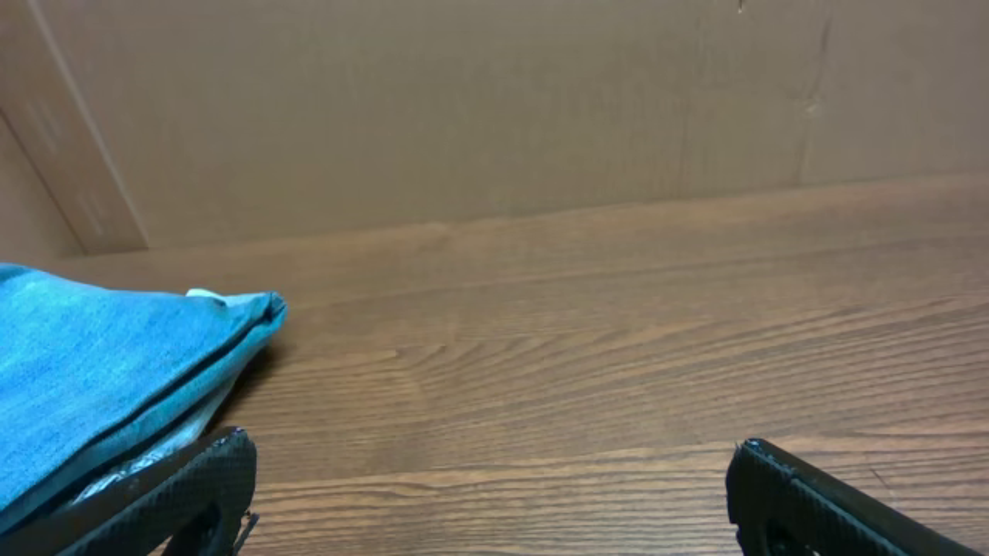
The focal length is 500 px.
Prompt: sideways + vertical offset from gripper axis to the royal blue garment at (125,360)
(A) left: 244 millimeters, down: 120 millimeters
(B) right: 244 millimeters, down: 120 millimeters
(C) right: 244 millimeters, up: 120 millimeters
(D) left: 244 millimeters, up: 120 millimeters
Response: A

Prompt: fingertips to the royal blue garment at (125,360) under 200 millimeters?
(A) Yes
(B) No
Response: B

